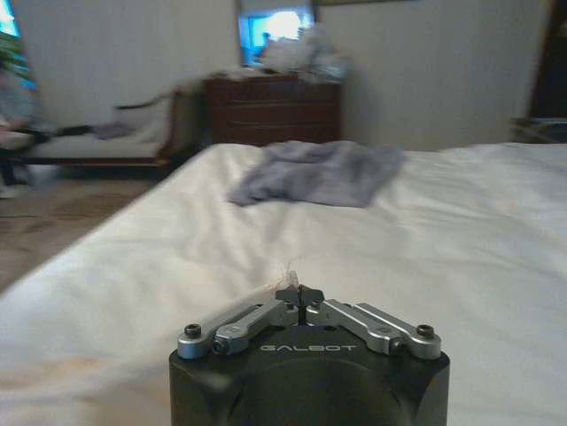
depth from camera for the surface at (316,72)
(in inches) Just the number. 107.1
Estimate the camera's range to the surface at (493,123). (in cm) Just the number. 309.0
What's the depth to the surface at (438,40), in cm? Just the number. 291.6
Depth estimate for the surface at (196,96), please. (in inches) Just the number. 118.5
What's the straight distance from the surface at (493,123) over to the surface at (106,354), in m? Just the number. 3.532
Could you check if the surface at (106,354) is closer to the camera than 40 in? yes
